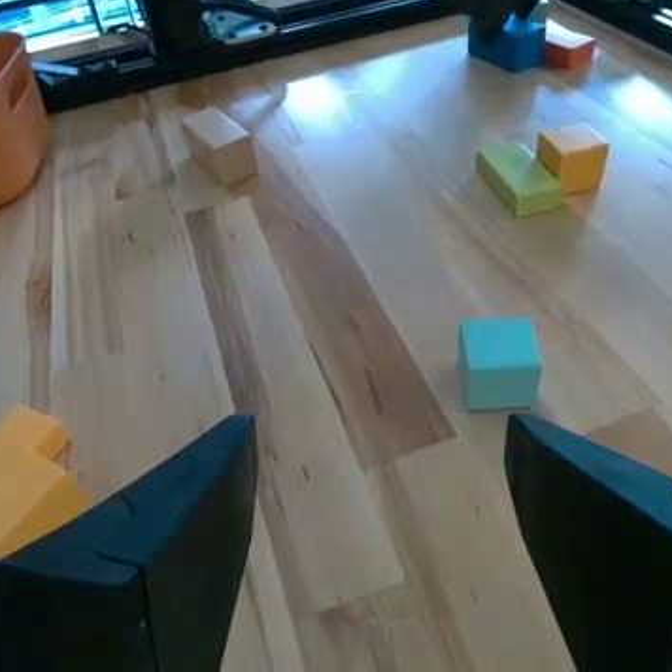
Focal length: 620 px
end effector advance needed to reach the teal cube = 134 mm
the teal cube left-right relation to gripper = right
